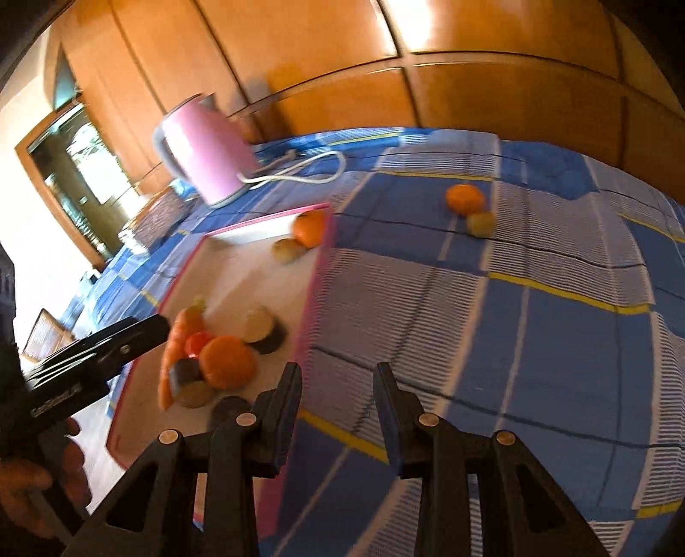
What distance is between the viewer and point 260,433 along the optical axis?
0.07m

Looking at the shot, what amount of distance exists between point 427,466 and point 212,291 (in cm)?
28.4

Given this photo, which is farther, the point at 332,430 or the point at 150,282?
the point at 150,282

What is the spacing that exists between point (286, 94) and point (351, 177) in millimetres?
302

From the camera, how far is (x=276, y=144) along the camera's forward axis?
1.723 feet

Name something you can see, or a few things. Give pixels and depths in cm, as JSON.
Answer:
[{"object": "small pale fruit", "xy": [479, 223], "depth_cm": 20.4}, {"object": "cloth", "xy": [534, 321], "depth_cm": 14.8}]

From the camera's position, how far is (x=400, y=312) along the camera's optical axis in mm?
191

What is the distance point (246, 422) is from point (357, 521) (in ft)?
0.32

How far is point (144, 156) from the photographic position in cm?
83.4

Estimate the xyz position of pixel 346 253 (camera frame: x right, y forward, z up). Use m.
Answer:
(0.010, 0.252, 0.044)

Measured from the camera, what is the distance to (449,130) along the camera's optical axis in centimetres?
34.1

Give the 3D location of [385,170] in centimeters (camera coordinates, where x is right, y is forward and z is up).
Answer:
(7.1, 33.8, 18.3)

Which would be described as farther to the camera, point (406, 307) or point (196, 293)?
point (196, 293)

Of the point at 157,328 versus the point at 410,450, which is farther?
the point at 157,328

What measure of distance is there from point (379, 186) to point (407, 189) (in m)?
0.04

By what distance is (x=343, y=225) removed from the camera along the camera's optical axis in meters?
0.28

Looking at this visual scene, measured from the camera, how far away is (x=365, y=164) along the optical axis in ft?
1.20

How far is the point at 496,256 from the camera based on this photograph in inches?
7.69
